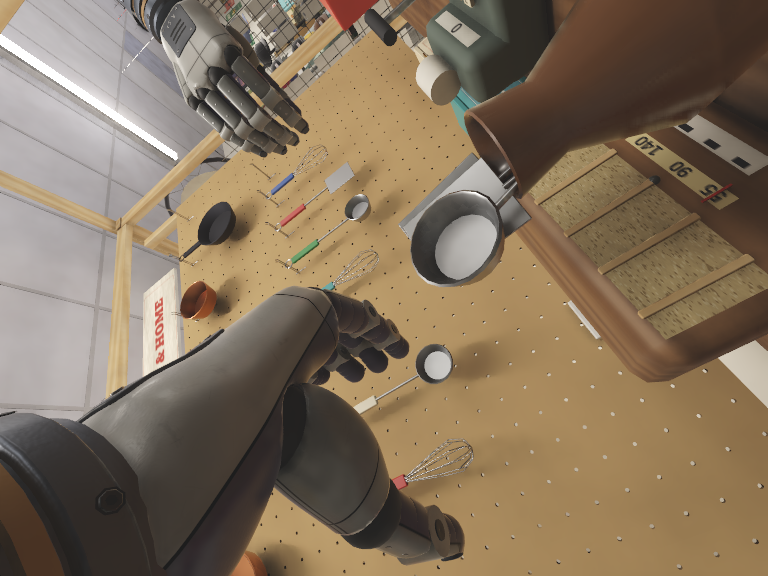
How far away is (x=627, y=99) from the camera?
0.21 metres

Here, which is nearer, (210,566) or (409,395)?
(210,566)

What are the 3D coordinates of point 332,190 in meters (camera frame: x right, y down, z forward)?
(-0.154, -0.292, 1.027)

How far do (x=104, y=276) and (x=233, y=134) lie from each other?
2602 millimetres

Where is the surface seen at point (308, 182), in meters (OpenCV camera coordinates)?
(-0.261, -0.365, 1.188)

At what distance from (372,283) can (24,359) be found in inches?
76.39

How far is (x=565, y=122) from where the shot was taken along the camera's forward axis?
22.8 cm

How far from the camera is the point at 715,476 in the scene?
0.49m

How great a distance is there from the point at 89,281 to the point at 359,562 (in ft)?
8.02

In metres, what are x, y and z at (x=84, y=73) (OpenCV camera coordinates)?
(-2.913, -2.086, 3.339)

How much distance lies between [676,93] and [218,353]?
28.3cm

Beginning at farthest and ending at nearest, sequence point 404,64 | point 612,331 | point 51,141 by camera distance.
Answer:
point 51,141, point 404,64, point 612,331

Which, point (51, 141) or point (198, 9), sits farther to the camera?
point (51, 141)

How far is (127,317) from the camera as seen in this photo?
1.66 meters

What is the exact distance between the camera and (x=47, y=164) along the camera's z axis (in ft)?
7.94

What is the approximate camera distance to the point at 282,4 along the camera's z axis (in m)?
4.51

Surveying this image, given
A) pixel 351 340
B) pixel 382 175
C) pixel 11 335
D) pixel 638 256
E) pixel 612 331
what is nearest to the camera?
pixel 351 340

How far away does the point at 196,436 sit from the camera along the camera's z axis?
0.223 ft

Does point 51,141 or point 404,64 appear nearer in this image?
point 404,64

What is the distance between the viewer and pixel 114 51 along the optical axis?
13.244ft

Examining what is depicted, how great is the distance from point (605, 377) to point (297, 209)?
0.90 meters

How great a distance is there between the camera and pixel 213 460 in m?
0.07

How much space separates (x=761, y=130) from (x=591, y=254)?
0.569 ft
